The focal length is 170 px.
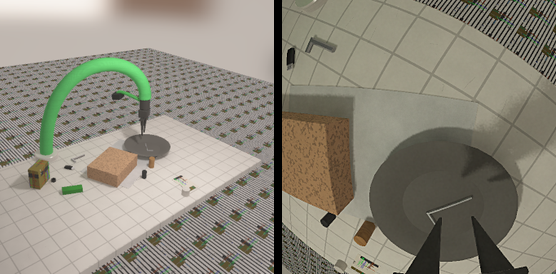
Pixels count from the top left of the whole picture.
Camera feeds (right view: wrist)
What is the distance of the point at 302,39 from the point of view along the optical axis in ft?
0.709

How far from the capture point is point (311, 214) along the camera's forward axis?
291 millimetres

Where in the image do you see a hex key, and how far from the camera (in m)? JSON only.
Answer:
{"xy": [446, 206], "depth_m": 0.213}

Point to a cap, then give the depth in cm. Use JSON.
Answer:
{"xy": [327, 219], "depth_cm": 25.1}

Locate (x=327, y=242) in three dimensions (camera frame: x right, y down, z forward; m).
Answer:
(-0.214, 0.228, 0.303)

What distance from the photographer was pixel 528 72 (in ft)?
0.543

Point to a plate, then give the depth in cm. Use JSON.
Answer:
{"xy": [439, 186], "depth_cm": 21.1}

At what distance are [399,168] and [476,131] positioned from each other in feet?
0.333

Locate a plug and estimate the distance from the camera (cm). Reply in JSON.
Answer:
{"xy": [290, 59], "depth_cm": 21.7}

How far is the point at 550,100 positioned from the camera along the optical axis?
0.542 feet

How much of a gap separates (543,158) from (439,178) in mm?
139

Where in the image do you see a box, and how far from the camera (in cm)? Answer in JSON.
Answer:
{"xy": [309, 157], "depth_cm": 18.9}

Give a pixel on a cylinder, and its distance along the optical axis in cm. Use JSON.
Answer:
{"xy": [364, 233], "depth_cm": 22.8}

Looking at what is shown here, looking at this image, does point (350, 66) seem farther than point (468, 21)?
No

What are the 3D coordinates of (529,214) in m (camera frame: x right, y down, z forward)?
(0.159, 0.119, 0.202)

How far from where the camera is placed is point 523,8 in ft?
2.466

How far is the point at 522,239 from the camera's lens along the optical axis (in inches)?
8.40

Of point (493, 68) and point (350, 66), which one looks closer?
point (493, 68)

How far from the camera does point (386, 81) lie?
0.202 meters

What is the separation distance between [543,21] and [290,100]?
1.318m

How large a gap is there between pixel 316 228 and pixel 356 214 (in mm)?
148

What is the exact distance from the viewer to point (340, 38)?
0.203 meters
